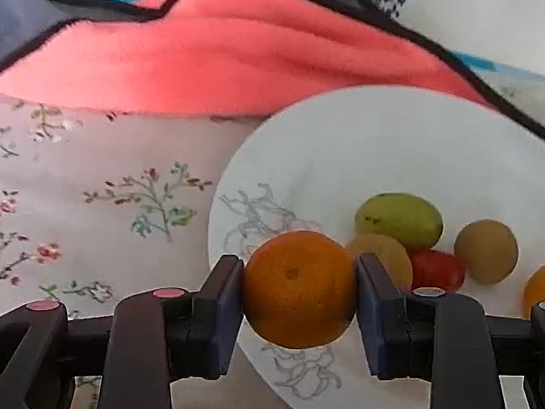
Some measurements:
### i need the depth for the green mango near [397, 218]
240 millimeters from the camera.

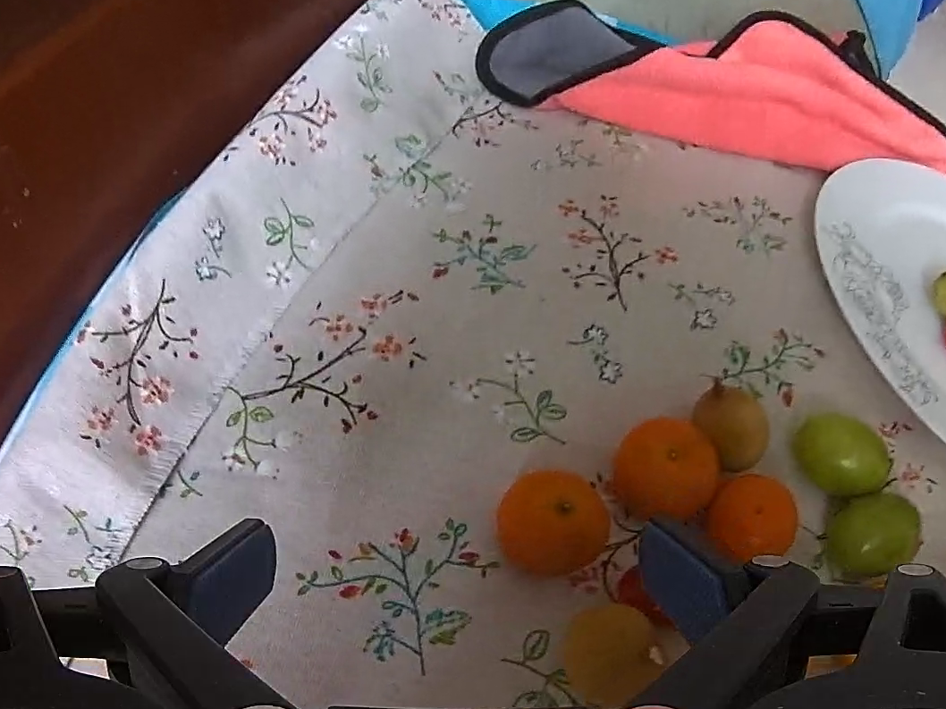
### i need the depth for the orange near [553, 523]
179 millimeters from the camera.

